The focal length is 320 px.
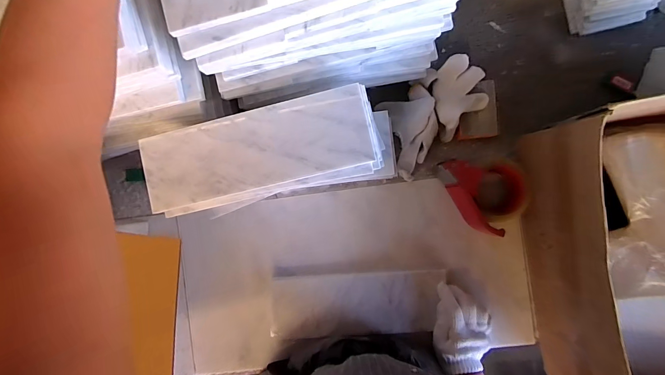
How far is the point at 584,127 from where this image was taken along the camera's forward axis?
37.4 cm

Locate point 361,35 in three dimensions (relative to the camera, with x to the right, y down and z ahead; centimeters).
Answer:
(3.5, -18.4, 39.2)

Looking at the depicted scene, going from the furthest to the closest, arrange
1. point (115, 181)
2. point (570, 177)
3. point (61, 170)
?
point (115, 181), point (570, 177), point (61, 170)

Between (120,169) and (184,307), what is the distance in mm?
289

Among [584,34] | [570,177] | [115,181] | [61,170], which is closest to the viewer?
[61,170]

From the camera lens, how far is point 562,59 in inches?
21.91

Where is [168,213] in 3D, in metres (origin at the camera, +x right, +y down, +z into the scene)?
(-0.229, 0.037, 0.452)

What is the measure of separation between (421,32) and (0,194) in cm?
42.6

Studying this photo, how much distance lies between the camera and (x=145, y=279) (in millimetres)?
393

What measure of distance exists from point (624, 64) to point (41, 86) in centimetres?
74.6

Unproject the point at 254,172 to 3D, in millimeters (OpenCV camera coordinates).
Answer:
(-102, -19, 425)

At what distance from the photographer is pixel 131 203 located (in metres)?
0.628

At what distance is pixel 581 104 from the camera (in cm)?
55.6

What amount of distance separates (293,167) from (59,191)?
26.0 centimetres

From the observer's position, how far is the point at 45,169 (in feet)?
0.597

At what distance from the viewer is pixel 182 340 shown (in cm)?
59.3

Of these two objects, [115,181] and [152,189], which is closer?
[152,189]

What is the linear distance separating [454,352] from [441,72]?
0.438 meters

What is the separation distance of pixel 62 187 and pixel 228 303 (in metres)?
0.449

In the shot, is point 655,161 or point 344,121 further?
point 655,161

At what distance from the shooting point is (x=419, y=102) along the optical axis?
531 millimetres

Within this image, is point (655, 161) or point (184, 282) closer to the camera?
point (655, 161)

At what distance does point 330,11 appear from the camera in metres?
0.337
